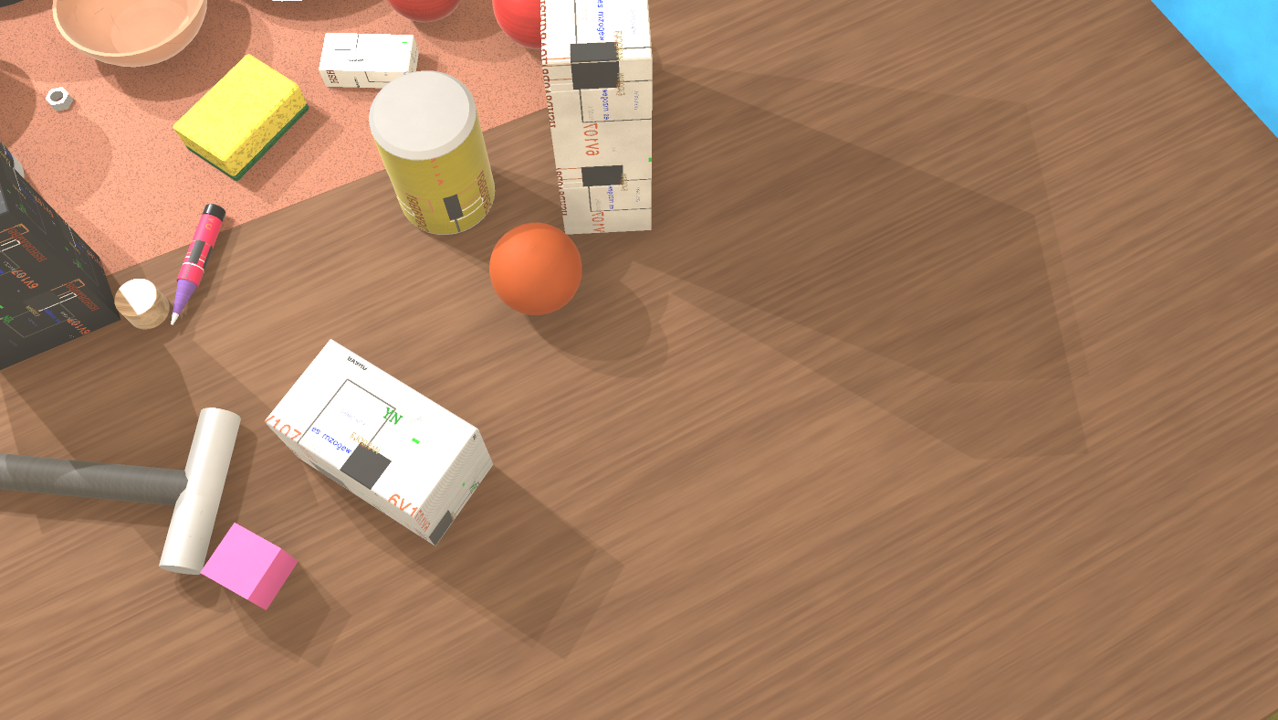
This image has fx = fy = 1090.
> What's the distance to the cylinder located at (x=141, y=303) from the camera position? [centimeters] Return JSON.
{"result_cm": 78.8}
> Check which of the marker located at (x=197, y=256) and the block located at (x=249, y=566) is farther from the camera. Return JSON.
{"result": "marker"}
> Quick one: depth of the hammer located at (x=147, y=485)? [centimeters] Return JSON.
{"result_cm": 73.2}
> If I drew a straight line from the hammer located at (x=147, y=485) to the cylinder located at (x=141, y=303), how long would it be? [centimeters] Return JSON.
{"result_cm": 14.0}
> What's the camera's distance to the spot at (x=366, y=386)? [centimeters] Return JSON.
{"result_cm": 70.5}
> Tell me whether the spot at (x=354, y=491) is closer to the camera than the spot at (x=38, y=176). Return JSON.
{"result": true}
